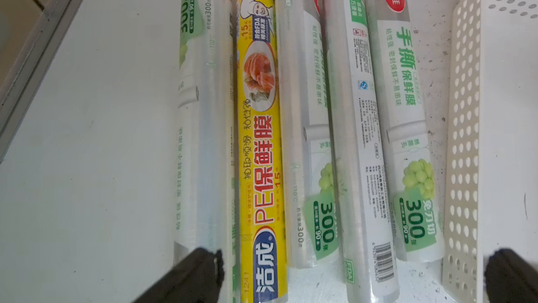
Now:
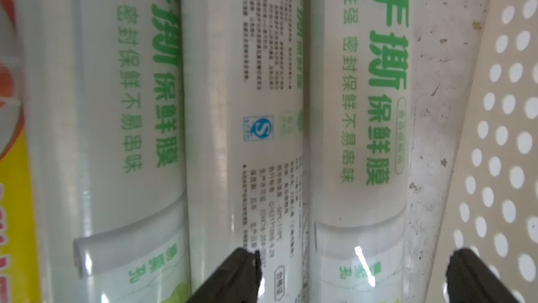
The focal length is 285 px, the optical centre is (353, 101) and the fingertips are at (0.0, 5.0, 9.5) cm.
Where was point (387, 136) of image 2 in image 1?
[411, 86]
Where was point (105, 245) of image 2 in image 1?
[312, 130]
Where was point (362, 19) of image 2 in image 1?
[394, 44]
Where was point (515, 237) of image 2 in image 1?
[471, 135]
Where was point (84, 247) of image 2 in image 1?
[306, 129]
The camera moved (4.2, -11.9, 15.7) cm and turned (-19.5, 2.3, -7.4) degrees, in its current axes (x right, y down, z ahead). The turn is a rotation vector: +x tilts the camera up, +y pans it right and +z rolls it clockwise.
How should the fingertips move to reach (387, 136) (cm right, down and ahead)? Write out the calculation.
Match in image 1: (411, 86)
Lens distortion: small
With the camera's turn undone = (411, 86) rotated by (19.5, -2.3, 7.4) degrees = (411, -9)
Disparity in y = -9 - 136 = -145 px
Pixels from centre = -9 - 101 = -110 px
Depth = (focal length * move down - pixels from centre * move ahead) / disparity = (285 * (-11.9) - (-110) * 15.7) / (-145) = (-3391.5 - (-1727)) / (-145) = -1664.5 / (-145) = 11.5 cm
Right of the camera = (x - centre x) * depth / focal length = (387 - 353) * 11.5 / 285 = 1.4 cm
Down from the camera = (y - centre y) * depth / focal length = (136 - 101) * 11.5 / 285 = 1.4 cm
Offset = (right, down, depth) - fingertips = (1.4, 1.4, 11.5) - (0.0, 5.0, 9.5) = (1.4, -3.6, 2.0) cm
If I closed now, would that point be between the fingertips? no
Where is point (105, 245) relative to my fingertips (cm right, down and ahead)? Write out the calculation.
Match in image 1: (312, 130)
Lens distortion: small
With the camera's turn undone = (312, 130) rotated by (19.5, -2.3, 7.4) degrees = (302, 25)
Disparity in y = 25 - 245 = -220 px
Pixels from centre = 25 - 101 = -76 px
Depth = (focal length * move down - pixels from centre * move ahead) / disparity = (285 * (-11.9) - (-76) * 15.7) / (-220) = (-3391.5 - (-1193.2)) / (-220) = -2198.3 / (-220) = 10.0 cm
Right of the camera ≈ -8.7 cm
Down from the camera ≈ 4.8 cm
Offset = (right, down, depth) - fingertips = (-8.7, 4.8, 10.0) - (0.0, 5.0, 9.5) = (-8.7, -0.2, 0.5) cm
If I closed now, would that point be between the fingertips? no
